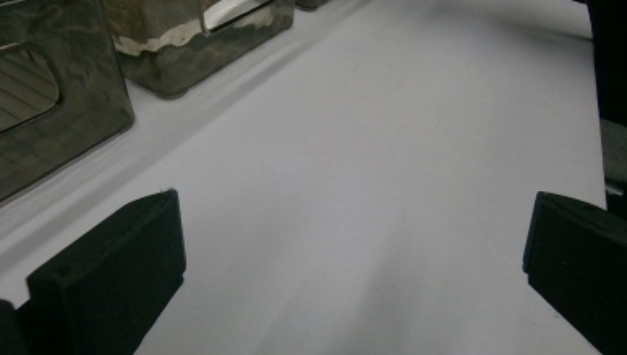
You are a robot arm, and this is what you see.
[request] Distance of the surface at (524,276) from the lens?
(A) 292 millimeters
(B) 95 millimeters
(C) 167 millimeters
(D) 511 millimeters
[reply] C
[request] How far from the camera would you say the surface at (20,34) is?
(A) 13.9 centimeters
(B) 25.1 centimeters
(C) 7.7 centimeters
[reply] A
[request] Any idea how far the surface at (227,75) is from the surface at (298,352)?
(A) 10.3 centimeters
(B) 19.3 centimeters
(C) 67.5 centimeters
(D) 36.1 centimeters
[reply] B
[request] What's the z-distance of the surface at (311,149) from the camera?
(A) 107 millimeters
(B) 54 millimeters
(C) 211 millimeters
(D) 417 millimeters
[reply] C
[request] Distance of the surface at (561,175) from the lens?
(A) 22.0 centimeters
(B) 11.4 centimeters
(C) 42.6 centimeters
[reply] A
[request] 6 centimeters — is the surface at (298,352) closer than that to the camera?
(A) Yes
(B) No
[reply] B
